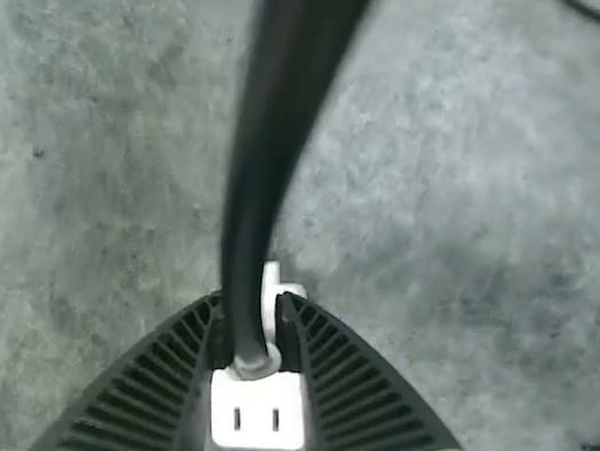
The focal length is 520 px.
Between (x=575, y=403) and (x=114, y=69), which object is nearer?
(x=575, y=403)

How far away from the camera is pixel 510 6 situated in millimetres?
180

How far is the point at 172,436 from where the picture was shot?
84mm

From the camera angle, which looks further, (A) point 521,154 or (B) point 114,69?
(B) point 114,69

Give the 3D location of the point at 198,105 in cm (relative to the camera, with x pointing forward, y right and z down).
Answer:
(19.0, -3.7, -4.4)

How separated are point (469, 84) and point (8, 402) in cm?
19.9

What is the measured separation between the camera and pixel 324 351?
10.7 centimetres

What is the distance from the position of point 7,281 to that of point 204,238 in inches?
3.00

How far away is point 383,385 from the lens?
0.10 metres

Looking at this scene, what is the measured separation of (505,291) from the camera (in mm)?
170

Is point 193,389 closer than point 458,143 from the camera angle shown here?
Yes

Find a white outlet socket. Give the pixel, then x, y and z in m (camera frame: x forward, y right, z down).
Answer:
(252,411), at (0.157, -0.014, 0.056)

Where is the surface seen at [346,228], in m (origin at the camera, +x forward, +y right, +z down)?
(0.178, 0.016, 0.001)

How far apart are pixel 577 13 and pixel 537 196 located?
65 millimetres

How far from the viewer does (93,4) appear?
200 mm

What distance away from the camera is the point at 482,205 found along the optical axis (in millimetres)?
174

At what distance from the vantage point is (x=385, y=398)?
0.304 ft
